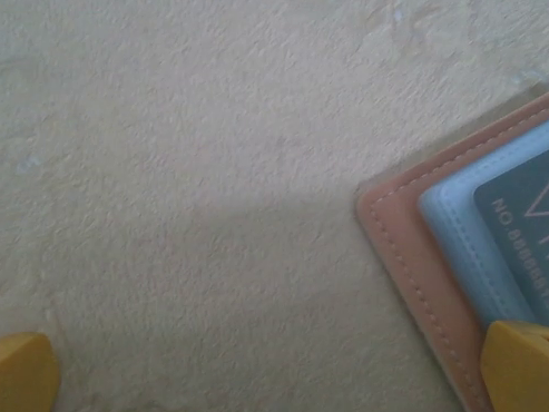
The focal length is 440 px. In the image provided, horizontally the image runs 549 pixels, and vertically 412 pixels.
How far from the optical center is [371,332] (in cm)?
10.2

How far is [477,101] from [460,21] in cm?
2.1

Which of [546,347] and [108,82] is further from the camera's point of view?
[108,82]

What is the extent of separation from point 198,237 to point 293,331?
0.100 feet

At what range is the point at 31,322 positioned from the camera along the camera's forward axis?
0.096 m

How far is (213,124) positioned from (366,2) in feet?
0.162

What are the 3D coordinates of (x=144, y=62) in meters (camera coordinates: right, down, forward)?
(-0.031, -0.034, 0.102)

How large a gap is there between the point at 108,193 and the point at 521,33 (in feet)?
0.361

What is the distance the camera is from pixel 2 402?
78 mm

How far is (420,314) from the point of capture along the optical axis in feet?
0.340

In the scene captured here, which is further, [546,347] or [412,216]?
[412,216]

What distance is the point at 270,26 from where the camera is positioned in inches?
4.12

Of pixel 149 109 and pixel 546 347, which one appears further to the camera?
pixel 149 109

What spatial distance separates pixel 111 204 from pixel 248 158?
0.110 ft

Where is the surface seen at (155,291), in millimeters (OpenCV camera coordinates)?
(-27, 19, 99)

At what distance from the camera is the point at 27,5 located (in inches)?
3.93

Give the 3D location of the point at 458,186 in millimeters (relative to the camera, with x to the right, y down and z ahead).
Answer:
(40, -4, 95)

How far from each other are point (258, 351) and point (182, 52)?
7.2 centimetres

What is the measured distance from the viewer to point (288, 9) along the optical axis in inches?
4.15

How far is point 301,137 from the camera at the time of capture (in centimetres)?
10.4

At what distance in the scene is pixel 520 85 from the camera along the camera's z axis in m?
0.109
